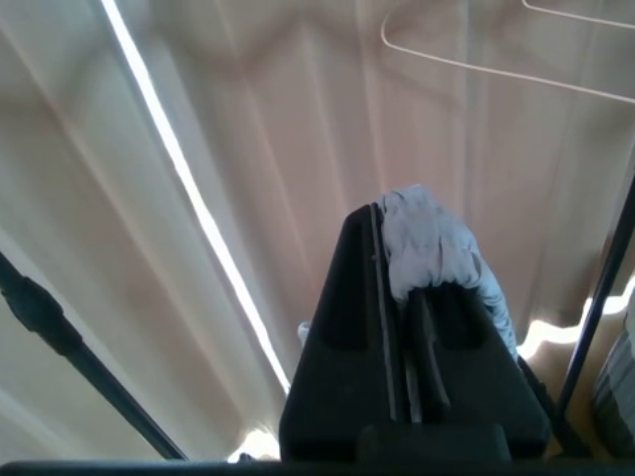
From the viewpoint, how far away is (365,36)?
0.565m

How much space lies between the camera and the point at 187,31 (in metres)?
0.500

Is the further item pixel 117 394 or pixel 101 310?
pixel 101 310

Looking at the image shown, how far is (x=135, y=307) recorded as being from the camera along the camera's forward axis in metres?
0.752

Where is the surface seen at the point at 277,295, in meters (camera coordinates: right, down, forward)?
(-0.071, 0.104, 0.802)

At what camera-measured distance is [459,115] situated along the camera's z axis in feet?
2.113

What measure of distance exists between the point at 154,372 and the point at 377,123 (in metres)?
0.611

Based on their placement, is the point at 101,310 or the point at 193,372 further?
the point at 193,372

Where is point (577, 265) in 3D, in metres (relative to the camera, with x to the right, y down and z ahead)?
(0.632, 0.066, 1.004)

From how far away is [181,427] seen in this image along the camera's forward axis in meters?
0.960

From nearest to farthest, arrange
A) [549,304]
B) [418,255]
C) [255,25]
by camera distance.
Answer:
1. [418,255]
2. [255,25]
3. [549,304]

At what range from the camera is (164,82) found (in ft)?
1.648

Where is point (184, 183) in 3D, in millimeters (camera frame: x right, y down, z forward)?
(-175, -74, 597)

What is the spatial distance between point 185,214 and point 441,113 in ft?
1.323

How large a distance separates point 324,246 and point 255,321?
0.192 meters

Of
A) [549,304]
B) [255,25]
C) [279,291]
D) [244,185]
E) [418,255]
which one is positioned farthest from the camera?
[549,304]

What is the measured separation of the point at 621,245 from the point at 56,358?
936 mm

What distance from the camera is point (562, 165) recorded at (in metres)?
0.802

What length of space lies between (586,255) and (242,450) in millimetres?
980

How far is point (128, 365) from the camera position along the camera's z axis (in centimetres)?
79.7

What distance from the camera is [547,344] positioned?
1.154 m

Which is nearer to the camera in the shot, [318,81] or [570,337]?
[318,81]

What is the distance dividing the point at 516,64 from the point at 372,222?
0.671 meters
